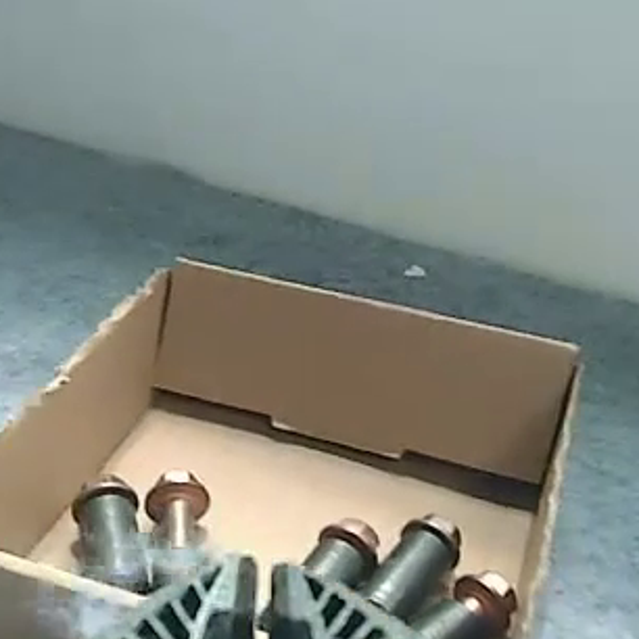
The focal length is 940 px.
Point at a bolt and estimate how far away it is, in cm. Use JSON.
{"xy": [422, 556], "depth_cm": 28.3}
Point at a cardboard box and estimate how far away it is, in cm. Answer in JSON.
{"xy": [320, 408], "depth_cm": 34.2}
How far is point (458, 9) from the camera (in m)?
0.427
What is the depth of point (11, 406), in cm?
35.6
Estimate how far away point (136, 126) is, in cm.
53.7
